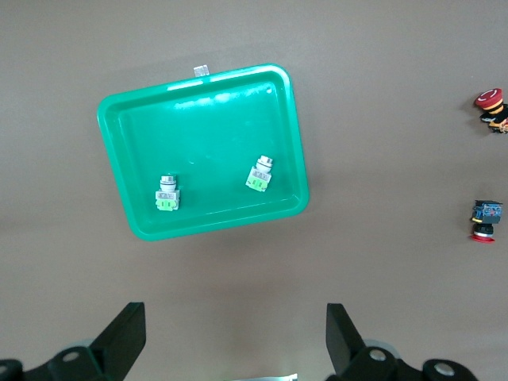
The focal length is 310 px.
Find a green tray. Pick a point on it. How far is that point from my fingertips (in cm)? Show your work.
Where the fingertips would meet: at (237, 310), depth ≈ 16.4 cm
Green tray: at (202, 130), depth ≈ 54.9 cm
Forward = object depth − fingertip depth = 54.9 − 16.4 = 38.5 cm
Right of the fingertips ≈ -8.7 cm
Down from the fingertips ≈ -17.6 cm
Total distance = √(forward² + right² + down²) = √(38.5² + (-8.7)² + (-17.6)²) = 43.2 cm
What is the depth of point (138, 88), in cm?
53.3
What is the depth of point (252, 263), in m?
0.612
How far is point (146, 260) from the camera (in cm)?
60.9
